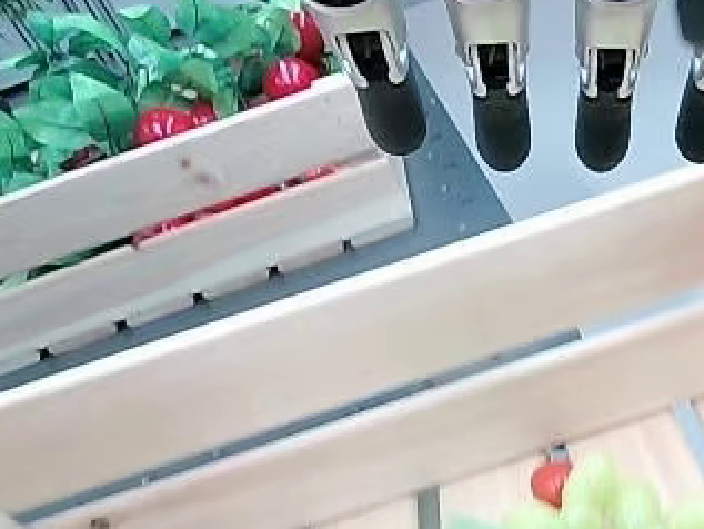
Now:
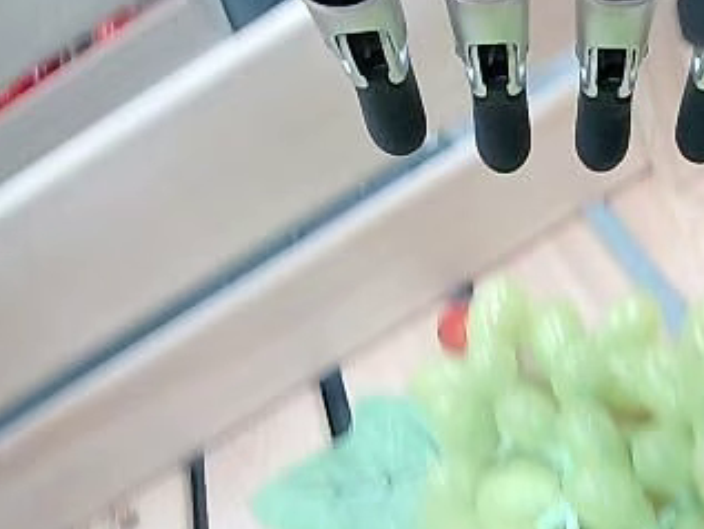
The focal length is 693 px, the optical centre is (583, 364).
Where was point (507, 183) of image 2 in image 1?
[612, 372]
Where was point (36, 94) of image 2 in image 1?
[249, 207]
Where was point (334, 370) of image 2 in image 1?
[433, 490]
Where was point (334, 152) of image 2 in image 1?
[494, 329]
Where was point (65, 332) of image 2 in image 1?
[257, 413]
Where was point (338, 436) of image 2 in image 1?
out of view
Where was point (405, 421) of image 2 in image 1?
out of view
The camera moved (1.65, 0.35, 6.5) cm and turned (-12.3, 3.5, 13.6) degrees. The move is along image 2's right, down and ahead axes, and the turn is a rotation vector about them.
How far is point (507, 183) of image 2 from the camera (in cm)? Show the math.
Match in image 1: (612, 372)
Lens distortion: small
Corrected for the turn = (612, 372) rotated by (12.3, -3.5, -13.6) degrees = (553, 220)
Shift in x = 553 − 507 = 46 px
Pixels from centre = 553 − 583 = -30 px
Depth = (focal length × move right − pixels from centre × move ahead) ÷ shift = (693 × 1.65 − (-30) × 6.5) ÷ 46 = (1143.45 − (-195)) ÷ 46 = 1338.45 ÷ 46 = 29.1 cm
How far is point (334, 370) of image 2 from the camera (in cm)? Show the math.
Match in image 1: (433, 490)
Lens distortion: small
Corrected for the turn = (433, 490) rotated by (12.3, -3.5, -13.6) degrees = (408, 378)
Shift in x = 408 − 334 = 74 px
Pixels from centre = 408 − 583 = -175 px
Depth = (focal length × move right − pixels from centre × move ahead) ÷ shift = (693 × 1.65 − (-175) × 6.5) ÷ 74 = (1143.45 − (-1137.5)) ÷ 74 = 2280.95 ÷ 74 = 30.8 cm
